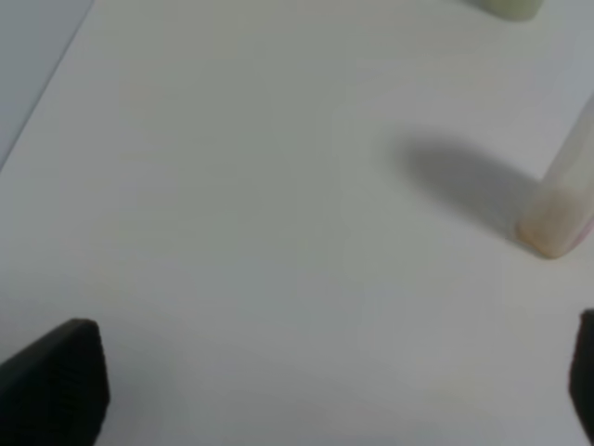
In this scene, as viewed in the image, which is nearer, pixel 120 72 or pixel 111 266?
pixel 111 266

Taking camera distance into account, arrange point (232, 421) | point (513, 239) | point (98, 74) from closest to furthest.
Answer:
point (232, 421) → point (513, 239) → point (98, 74)

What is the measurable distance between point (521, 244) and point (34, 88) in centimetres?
38.6

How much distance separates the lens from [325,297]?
0.347 metres

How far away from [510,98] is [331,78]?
5.91 inches

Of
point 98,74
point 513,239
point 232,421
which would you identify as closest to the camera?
point 232,421

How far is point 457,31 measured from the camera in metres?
0.534

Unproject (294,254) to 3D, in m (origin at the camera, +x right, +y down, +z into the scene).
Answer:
(-0.001, 0.022, 0.368)

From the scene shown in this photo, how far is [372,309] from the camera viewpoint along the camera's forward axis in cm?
34.2

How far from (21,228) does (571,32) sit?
1.644 ft

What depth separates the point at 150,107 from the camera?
46.1 centimetres

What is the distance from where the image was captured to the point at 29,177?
409 millimetres

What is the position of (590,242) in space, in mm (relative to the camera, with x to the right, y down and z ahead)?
(196, 15, 378)

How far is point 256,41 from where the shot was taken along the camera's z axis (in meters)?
0.519

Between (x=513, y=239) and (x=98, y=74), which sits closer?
(x=513, y=239)

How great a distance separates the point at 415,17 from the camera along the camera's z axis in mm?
547

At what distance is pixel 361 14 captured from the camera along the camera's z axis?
548 mm

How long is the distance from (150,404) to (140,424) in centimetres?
1.1

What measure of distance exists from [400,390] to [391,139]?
204mm

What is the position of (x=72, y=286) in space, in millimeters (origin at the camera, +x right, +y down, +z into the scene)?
(-137, 41, 350)

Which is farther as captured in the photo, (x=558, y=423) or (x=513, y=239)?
(x=513, y=239)

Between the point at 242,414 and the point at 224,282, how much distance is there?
0.085 metres

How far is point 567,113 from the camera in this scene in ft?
1.518
